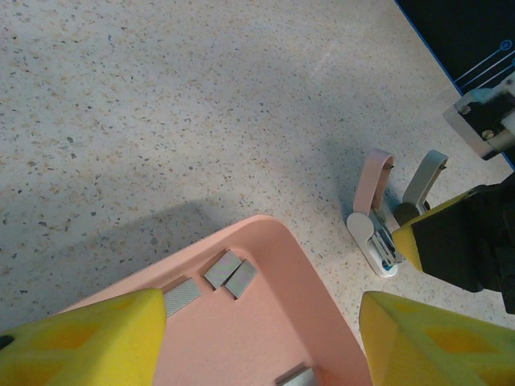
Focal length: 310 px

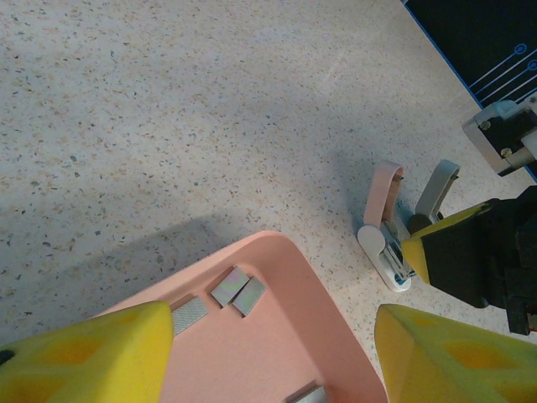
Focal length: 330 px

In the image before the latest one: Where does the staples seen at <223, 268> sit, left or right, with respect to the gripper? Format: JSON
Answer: {"result": "left"}
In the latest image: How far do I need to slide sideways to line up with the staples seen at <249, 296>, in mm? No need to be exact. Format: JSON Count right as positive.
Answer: {"right_mm": -16}
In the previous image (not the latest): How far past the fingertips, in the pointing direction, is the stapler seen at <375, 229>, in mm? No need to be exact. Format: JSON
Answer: {"result_mm": 161}
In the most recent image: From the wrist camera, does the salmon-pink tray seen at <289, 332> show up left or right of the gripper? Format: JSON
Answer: {"result": "right"}
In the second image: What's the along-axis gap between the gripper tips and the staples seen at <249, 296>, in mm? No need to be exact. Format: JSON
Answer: {"result_mm": 94}
